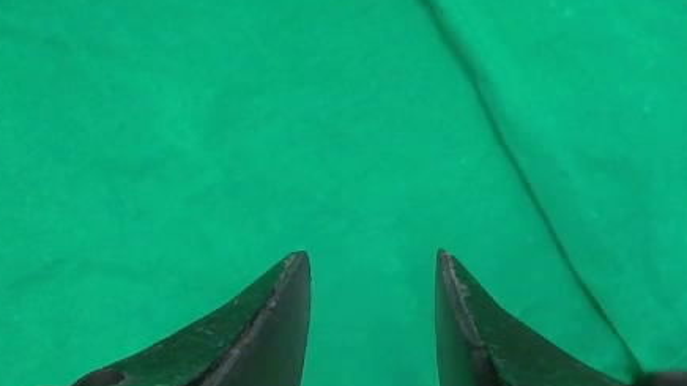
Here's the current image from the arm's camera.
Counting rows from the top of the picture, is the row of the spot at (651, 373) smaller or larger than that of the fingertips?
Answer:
larger
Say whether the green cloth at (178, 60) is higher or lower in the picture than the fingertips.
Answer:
higher
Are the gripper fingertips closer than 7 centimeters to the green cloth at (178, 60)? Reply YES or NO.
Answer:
NO
